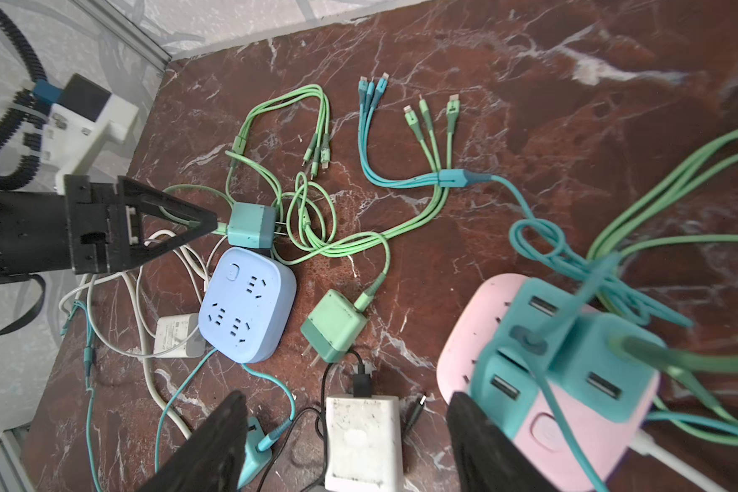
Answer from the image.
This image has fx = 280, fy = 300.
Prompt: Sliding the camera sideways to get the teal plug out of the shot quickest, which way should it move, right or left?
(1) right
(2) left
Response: 1

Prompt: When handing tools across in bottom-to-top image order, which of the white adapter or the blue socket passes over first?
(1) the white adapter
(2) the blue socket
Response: 1

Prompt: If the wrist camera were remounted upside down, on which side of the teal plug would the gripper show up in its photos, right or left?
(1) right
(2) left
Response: 2

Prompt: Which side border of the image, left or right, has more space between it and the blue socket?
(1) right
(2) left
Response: 1

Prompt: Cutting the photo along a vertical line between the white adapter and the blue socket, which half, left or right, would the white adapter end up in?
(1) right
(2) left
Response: 1

